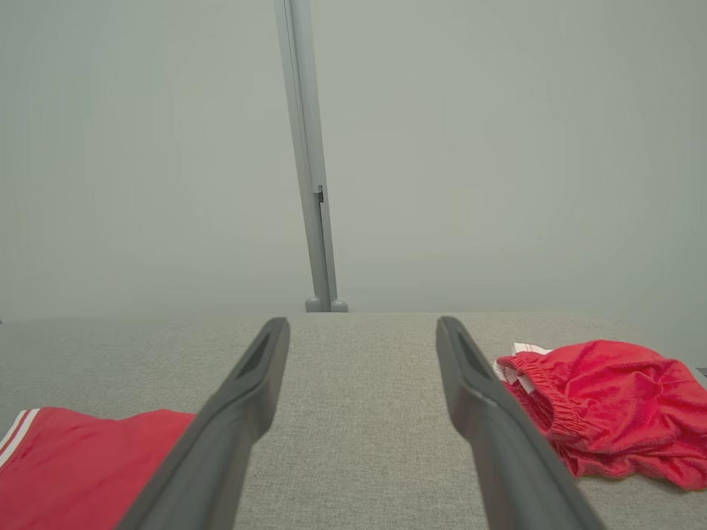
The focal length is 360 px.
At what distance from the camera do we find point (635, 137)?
655 millimetres

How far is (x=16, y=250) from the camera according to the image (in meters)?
0.934

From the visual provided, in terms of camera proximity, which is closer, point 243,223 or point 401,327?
point 401,327

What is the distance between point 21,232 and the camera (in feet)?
2.995

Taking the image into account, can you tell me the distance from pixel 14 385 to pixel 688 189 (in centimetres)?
109.8

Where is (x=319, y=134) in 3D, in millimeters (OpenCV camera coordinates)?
(-69, -255, 732)

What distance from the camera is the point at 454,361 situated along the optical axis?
0.287ft

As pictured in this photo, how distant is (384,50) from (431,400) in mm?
607

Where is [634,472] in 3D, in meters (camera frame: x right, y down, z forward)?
(0.211, 0.155, 0.253)

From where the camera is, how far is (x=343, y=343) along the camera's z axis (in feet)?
1.449

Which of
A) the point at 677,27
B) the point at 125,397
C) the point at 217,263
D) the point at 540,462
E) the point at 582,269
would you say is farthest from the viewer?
the point at 217,263

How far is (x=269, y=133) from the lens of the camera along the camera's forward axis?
0.758 metres

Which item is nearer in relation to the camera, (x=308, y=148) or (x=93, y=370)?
(x=93, y=370)

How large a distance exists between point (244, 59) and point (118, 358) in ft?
1.907

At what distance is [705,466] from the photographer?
0.238 metres

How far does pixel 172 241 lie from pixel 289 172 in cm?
33.9

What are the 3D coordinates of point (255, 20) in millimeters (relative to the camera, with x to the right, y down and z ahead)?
(-179, -445, 689)

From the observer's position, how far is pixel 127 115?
0.780 metres

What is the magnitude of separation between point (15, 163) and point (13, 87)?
171 millimetres

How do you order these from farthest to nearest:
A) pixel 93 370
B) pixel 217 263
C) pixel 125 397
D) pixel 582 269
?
pixel 217 263, pixel 582 269, pixel 93 370, pixel 125 397

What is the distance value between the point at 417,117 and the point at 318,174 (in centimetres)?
22.1

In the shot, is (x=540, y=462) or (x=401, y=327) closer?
(x=540, y=462)

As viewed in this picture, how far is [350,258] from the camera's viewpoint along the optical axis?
0.813 metres
